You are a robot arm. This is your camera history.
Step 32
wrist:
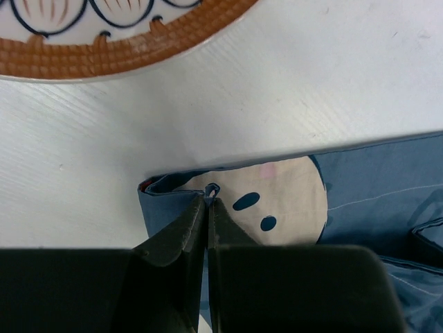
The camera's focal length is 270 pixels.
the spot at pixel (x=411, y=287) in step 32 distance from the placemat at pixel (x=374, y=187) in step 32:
119mm.
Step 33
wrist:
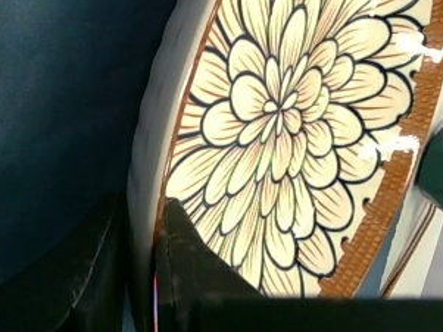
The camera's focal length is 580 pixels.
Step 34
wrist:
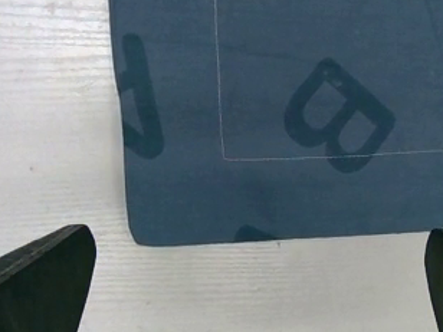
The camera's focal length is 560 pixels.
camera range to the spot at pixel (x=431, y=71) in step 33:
262mm.
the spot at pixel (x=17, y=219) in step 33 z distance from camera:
127mm.
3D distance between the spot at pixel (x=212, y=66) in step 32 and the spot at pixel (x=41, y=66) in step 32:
76mm.
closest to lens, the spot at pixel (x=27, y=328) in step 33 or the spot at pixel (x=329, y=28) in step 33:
The spot at pixel (x=27, y=328) in step 33.
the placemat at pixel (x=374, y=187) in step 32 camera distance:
211mm.
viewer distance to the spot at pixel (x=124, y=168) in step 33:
154mm.
